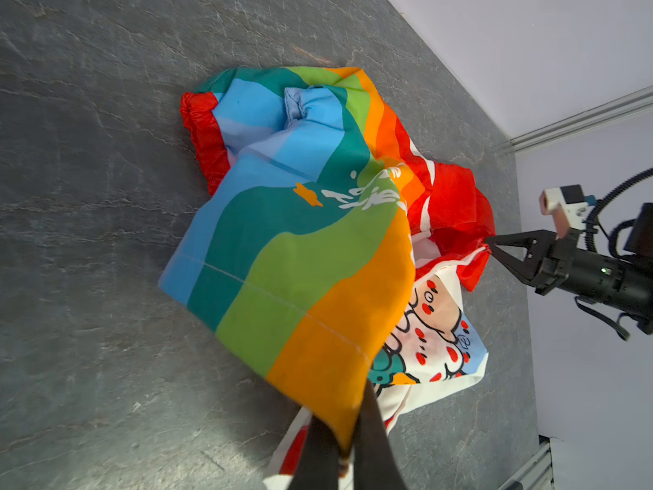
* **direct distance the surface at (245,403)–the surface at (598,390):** 768 mm.
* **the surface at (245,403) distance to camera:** 220 mm.
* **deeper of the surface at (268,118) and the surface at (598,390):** The surface at (598,390).
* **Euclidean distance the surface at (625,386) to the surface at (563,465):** 216 mm.
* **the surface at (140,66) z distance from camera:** 204 mm.
